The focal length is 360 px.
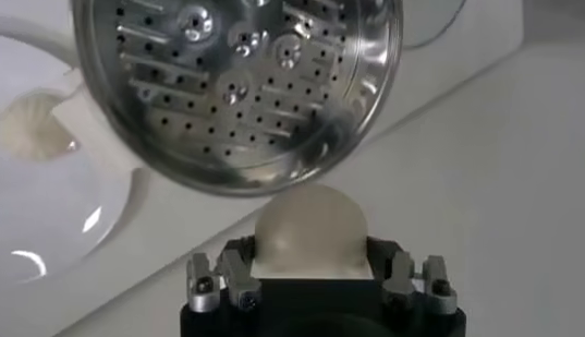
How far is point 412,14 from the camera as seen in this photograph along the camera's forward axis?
24.72 inches

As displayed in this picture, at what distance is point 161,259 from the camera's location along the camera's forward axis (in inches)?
22.33

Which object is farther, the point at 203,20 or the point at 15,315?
the point at 15,315

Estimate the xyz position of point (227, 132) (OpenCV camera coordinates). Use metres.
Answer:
(-0.073, -0.040, 0.404)

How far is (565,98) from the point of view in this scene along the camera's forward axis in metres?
0.549

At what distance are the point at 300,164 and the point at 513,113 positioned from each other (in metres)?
0.389

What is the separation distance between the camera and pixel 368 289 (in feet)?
0.539

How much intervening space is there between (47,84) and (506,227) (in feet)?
1.847

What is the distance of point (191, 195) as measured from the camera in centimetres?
55.6

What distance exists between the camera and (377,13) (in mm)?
383

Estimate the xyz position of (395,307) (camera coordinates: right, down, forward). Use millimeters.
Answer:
(43, 58, 151)

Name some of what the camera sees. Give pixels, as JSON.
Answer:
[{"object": "baozi", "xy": [309, 233]}]

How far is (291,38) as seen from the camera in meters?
0.394

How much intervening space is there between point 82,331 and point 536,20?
107.7 cm

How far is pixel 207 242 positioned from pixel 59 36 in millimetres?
352

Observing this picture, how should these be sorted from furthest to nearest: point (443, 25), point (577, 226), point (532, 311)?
1. point (443, 25)
2. point (577, 226)
3. point (532, 311)

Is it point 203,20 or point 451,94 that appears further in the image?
point 451,94

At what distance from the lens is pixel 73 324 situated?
1.764 feet
